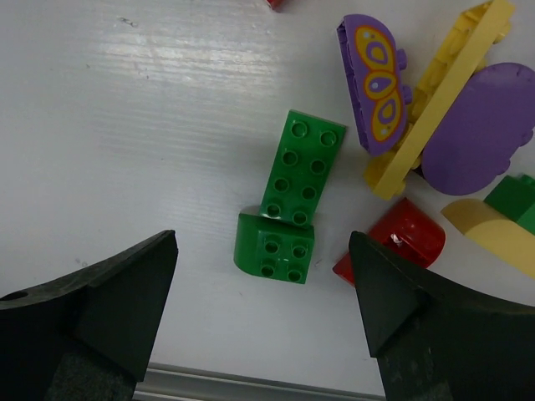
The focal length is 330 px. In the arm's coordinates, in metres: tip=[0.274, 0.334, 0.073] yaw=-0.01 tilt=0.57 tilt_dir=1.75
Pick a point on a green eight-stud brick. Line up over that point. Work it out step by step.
Green eight-stud brick: pixel (299, 171)
Spot straight below the gripper: (274, 207)
Error right in the picture ≈ 0.014 m
Error up in the picture ≈ 0.021 m
Picture right, in the arm's axes = (cos(yaw), sin(yaw)) = (cos(-0.01), sin(-0.01)) = (1.000, -0.010)
Picture up, in the arm's axes = (-sin(yaw), cos(yaw)) = (0.010, 1.000)
Move = error right × picture right + error up × picture up = 0.014 × (1.000, -0.010) + 0.021 × (0.010, 1.000) = (0.014, 0.021) m
Goal = tip + move = (0.274, 0.334) + (0.014, 0.021) = (0.288, 0.355) m
Length of the move = √(0.014² + 0.021²) = 0.025 m
Lined up already (within 0.02 m)? 0.025 ≥ 0.02, so no
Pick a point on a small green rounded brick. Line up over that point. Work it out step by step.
Small green rounded brick: pixel (274, 253)
Spot straight below the gripper: (274, 207)
Error right in the picture ≈ 0.001 m
Error up in the picture ≈ -0.025 m
Picture right, in the arm's axes = (cos(yaw), sin(yaw)) = (cos(-0.01), sin(-0.01)) = (1.000, -0.010)
Picture up, in the arm's axes = (-sin(yaw), cos(yaw)) = (0.010, 1.000)
Move = error right × picture right + error up × picture up = 0.001 × (1.000, -0.010) + (-0.025) × (0.010, 1.000) = (0.001, -0.025) m
Goal = tip + move = (0.274, 0.334) + (0.001, -0.025) = (0.275, 0.309) m
Length of the move = √(0.001² + (-0.025)²) = 0.025 m
Lined up already (within 0.02 m)? 0.025 ≥ 0.02, so no
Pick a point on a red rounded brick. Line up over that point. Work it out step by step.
Red rounded brick: pixel (401, 238)
Spot straight below the gripper: (274, 207)
Error right in the picture ≈ 0.071 m
Error up in the picture ≈ -0.011 m
Picture right, in the arm's axes = (cos(yaw), sin(yaw)) = (cos(-0.01), sin(-0.01)) = (1.000, -0.010)
Picture up, in the arm's axes = (-sin(yaw), cos(yaw)) = (0.010, 1.000)
Move = error right × picture right + error up × picture up = 0.071 × (1.000, -0.010) + (-0.011) × (0.010, 1.000) = (0.071, -0.012) m
Goal = tip + move = (0.274, 0.334) + (0.071, -0.012) = (0.345, 0.322) m
Length of the move = √(0.071² + (-0.012)²) = 0.072 m
Lined up already (within 0.02 m)? 0.072 ≥ 0.02, so no
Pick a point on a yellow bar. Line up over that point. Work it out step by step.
Yellow bar: pixel (439, 92)
Spot straight below the gripper: (274, 207)
Error right in the picture ≈ 0.075 m
Error up in the picture ≈ 0.065 m
Picture right, in the arm's axes = (cos(yaw), sin(yaw)) = (cos(-0.01), sin(-0.01)) = (1.000, -0.010)
Picture up, in the arm's axes = (-sin(yaw), cos(yaw)) = (0.010, 1.000)
Move = error right × picture right + error up × picture up = 0.075 × (1.000, -0.010) + 0.065 × (0.010, 1.000) = (0.076, 0.064) m
Goal = tip + move = (0.274, 0.334) + (0.076, 0.064) = (0.350, 0.398) m
Length of the move = √(0.076² + 0.064²) = 0.099 m
Lined up already (within 0.02 m)? 0.099 ≥ 0.02, so no
